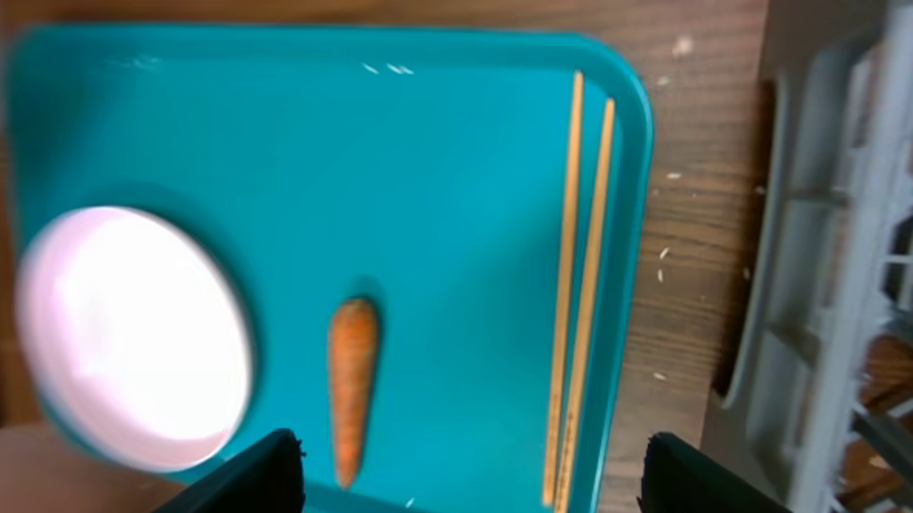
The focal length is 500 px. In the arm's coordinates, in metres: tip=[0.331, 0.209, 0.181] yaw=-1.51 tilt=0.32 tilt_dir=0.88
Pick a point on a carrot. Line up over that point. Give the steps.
Carrot: pixel (353, 347)
Going straight down, the gripper lands at: (553, 270)
Offset right in the image ≈ -0.108 m
Offset up in the image ≈ -0.047 m
Image right, in the arm's axes = (cos(yaw), sin(yaw)) = (cos(-1.51), sin(-1.51)) = (0.061, -0.998)
Image up, in the arm's axes = (-sin(yaw), cos(yaw)) = (0.998, 0.061)
Move = offset right · image right + offset up · image up = -0.108 · (0.061, -0.998) + (-0.047) · (0.998, 0.061) = (-0.053, 0.105) m
Target = tip + move = (0.331, 0.209) + (-0.053, 0.105) = (0.278, 0.314) m
Distance to move = √((-0.053)² + 0.105²) = 0.118 m
Lined up already (within 0.02 m)? 0.118 ≥ 0.02, so no
